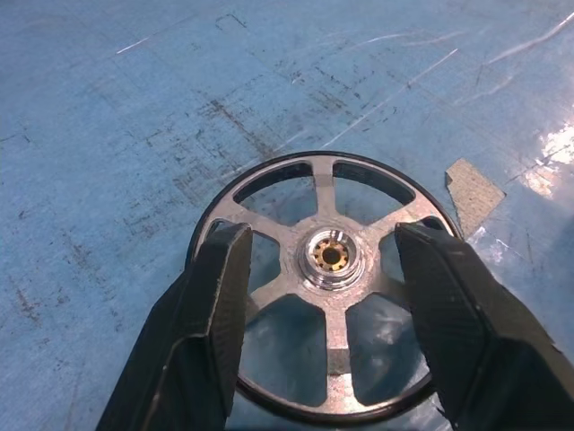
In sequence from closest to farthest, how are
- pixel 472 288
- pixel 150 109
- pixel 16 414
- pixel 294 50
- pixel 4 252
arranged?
pixel 472 288 → pixel 16 414 → pixel 4 252 → pixel 150 109 → pixel 294 50

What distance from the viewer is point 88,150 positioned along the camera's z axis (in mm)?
155

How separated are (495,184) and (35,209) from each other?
19.0cm

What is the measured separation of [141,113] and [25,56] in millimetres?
83

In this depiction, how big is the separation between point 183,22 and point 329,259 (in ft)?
0.552

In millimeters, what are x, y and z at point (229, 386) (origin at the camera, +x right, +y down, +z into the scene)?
(-12, 35, 72)

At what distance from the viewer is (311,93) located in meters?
0.173

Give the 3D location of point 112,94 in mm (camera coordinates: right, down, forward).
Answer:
(-87, -59, 172)

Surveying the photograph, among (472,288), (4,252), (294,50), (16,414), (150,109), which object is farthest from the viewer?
(294,50)

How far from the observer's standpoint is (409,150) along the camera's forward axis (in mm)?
156

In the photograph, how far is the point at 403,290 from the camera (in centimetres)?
11.1

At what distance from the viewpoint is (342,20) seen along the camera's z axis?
202 mm

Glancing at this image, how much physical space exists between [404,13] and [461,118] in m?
0.083

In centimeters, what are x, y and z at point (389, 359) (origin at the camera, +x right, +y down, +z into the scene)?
(3.2, 4.6, 11.3)

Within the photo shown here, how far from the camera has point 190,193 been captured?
0.144 m

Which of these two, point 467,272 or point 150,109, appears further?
point 150,109

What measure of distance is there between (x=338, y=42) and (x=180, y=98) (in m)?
0.091

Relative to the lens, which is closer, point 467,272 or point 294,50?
point 467,272

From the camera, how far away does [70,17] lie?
0.202 m

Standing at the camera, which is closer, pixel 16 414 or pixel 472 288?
pixel 472 288

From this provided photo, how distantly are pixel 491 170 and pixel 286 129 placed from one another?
9.2 cm

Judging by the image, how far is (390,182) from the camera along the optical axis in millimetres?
137

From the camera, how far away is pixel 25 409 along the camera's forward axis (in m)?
0.107
